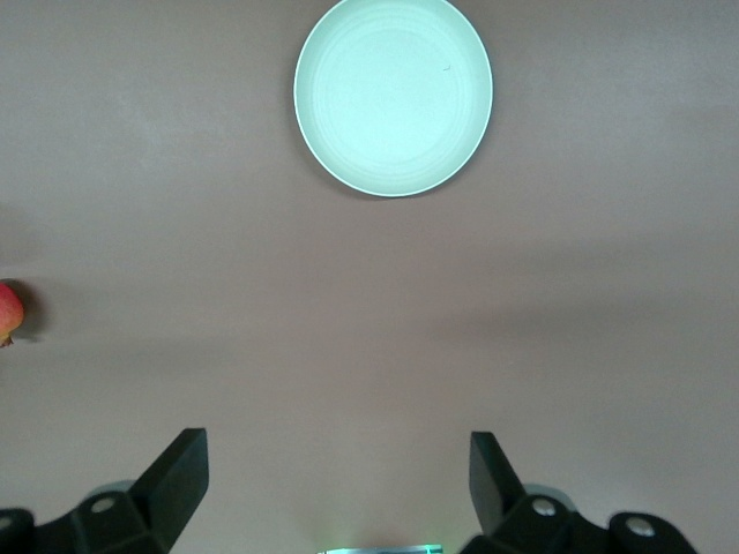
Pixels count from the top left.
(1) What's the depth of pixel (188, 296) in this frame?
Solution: About 581 millimeters.
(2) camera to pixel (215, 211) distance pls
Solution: About 555 millimeters.
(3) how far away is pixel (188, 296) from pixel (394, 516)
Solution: About 438 millimeters.
